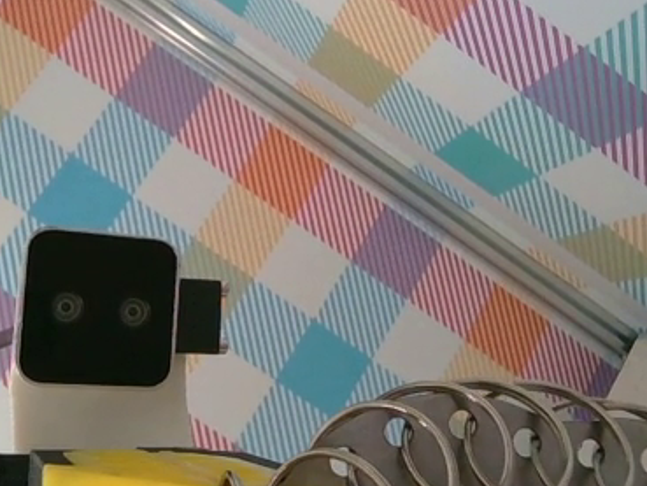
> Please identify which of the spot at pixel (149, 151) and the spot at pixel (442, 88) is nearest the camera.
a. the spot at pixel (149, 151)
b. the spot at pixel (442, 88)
b. the spot at pixel (442, 88)
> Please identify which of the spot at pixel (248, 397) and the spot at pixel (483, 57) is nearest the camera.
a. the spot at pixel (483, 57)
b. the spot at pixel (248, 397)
a. the spot at pixel (483, 57)
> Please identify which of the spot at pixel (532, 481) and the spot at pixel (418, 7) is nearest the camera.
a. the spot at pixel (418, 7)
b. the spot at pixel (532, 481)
b. the spot at pixel (532, 481)
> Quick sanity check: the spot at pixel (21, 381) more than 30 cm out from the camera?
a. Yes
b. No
b. No
